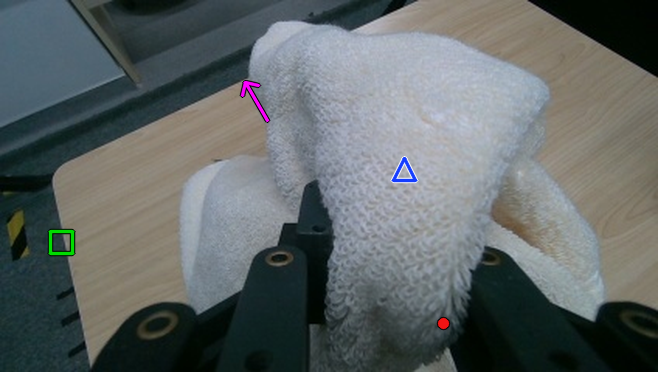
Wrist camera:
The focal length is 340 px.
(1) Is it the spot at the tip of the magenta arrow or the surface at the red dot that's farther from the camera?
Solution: spot at the tip of the magenta arrow
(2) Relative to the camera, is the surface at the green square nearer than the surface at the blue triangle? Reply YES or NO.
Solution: NO
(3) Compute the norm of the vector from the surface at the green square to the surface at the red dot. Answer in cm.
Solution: 131.2
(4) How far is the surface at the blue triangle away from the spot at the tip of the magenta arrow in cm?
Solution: 49.5
